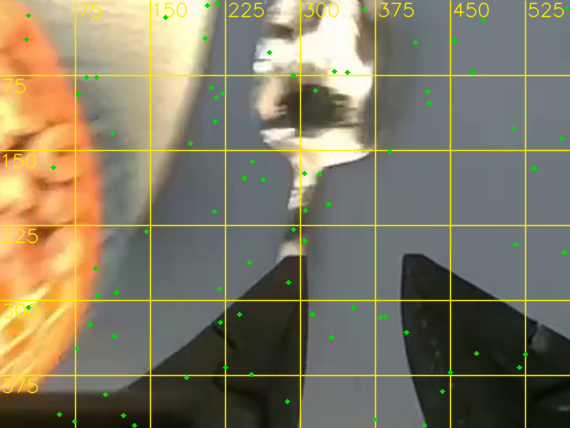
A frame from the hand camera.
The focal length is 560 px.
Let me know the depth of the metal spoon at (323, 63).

16.3 centimetres

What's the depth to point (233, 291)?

19.8 centimetres

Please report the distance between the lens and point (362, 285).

18.9 centimetres

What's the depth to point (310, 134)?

17.1 centimetres

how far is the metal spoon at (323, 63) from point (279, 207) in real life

5.0 centimetres

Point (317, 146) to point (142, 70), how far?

6.2 centimetres

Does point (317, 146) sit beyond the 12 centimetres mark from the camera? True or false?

true

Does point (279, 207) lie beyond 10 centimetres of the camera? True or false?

true

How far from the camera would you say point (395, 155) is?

17.4 centimetres

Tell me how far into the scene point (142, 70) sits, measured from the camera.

17.6 centimetres

